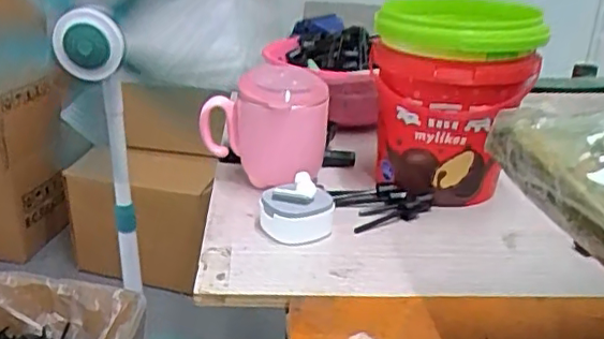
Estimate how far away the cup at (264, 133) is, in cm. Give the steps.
Endpoints: (198, 123), (328, 123)
Real span ≈ 11.9 cm
Span in the image = 328 − 198 = 130 px
Focal length ≈ 630 px
Depth = focal length × real span ÷ span in the image = 630 × 11.9 ÷ 130 = 57.7 cm
